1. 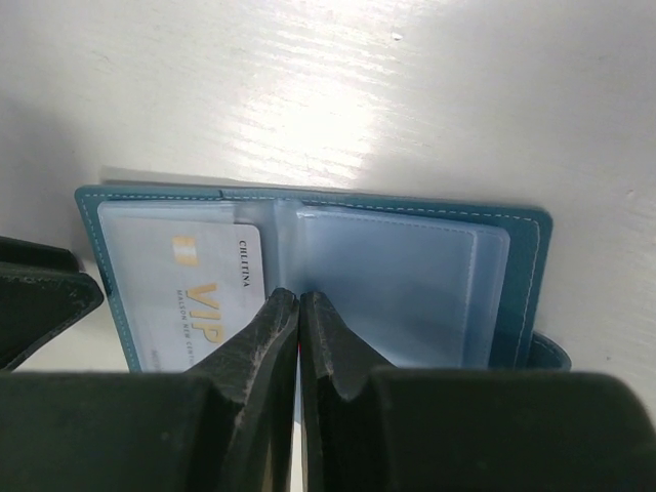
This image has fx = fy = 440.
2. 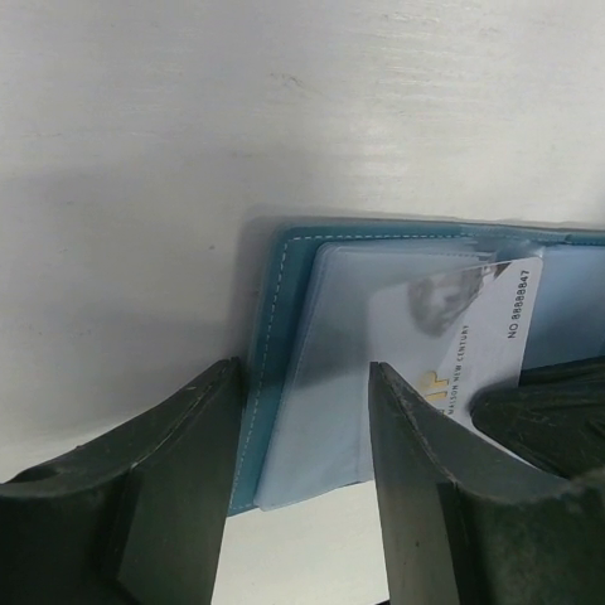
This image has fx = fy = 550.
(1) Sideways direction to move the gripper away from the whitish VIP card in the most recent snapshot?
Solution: Left.
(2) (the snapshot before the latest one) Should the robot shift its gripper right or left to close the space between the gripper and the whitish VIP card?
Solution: Left.
